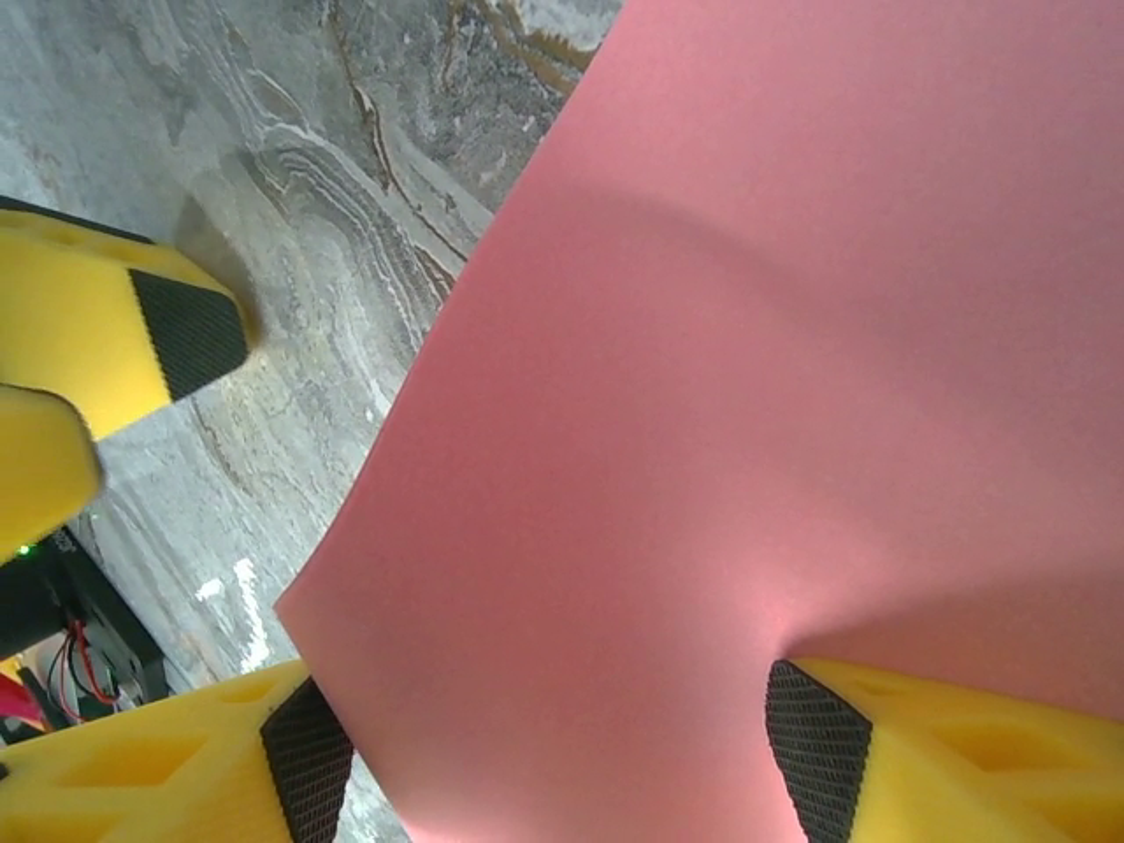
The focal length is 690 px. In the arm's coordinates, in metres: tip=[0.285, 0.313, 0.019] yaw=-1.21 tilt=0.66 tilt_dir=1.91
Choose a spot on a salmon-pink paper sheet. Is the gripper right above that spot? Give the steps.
Salmon-pink paper sheet: at (763, 390)
Where the gripper would land: (618, 635)
Error right in the image ~ 0.016 m
Error up in the image ~ 0.042 m
Image right, in the arm's axes = (cos(yaw), sin(yaw)) = (cos(-1.21), sin(-1.21)) = (0.353, -0.936)
Image up, in the arm's axes = (-sin(yaw), cos(yaw)) = (0.936, 0.353)
Move = error right * image right + error up * image up = 0.016 * (0.353, -0.936) + 0.042 * (0.936, 0.353) = (0.045, 0.000) m
Target = tip + move = (0.285, 0.313) + (0.045, 0.000) = (0.330, 0.313) m
Length of the move = sqrt(0.045**2 + 0.000**2) = 0.045 m
Lined up (within 0.02 m)? 0.045 >= 0.02, so no
